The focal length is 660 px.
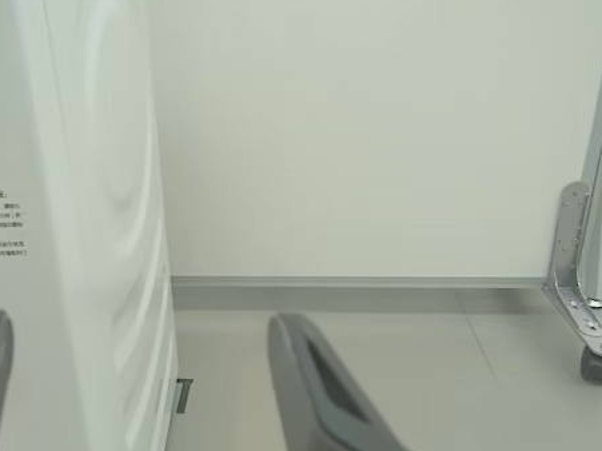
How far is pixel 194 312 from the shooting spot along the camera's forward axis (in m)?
1.160

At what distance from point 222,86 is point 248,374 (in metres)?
0.425

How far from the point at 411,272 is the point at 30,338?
780mm

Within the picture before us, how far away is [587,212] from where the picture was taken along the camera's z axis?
1.098 meters

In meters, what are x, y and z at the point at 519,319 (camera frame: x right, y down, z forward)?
(0.341, 0.157, 1.182)

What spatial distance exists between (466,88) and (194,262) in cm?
45.6

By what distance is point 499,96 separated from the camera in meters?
1.013

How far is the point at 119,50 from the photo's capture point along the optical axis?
60.8 cm

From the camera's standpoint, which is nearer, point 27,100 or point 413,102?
point 27,100

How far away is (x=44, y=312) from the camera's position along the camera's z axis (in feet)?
1.371

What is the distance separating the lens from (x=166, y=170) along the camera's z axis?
40.10 inches

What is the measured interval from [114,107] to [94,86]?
7.0cm

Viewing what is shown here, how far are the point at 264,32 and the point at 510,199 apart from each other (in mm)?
430

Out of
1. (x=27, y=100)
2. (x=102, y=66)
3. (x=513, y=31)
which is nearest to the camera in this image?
(x=27, y=100)

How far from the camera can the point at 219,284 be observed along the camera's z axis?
43.85 inches

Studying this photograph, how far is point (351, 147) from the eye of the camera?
1026mm

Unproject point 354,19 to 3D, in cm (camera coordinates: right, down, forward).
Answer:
(6.0, -26.5, 95.4)

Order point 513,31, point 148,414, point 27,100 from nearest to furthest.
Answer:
point 27,100, point 148,414, point 513,31

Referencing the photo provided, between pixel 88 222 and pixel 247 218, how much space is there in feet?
1.989

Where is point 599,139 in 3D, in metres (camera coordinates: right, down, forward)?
(0.389, -0.109, 1.052)

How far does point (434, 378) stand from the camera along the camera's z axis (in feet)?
3.356

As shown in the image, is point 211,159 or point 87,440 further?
point 211,159
